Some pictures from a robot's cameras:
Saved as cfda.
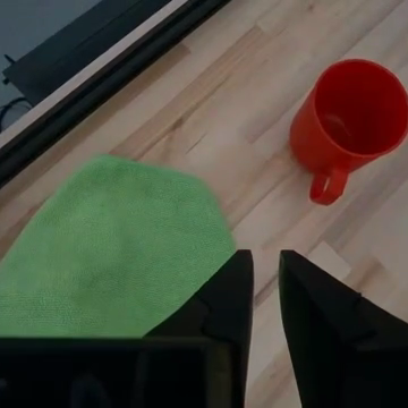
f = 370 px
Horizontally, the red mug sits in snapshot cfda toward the right.
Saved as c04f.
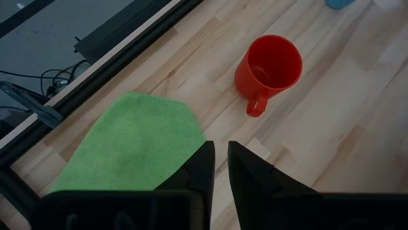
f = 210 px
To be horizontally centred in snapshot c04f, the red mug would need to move left.
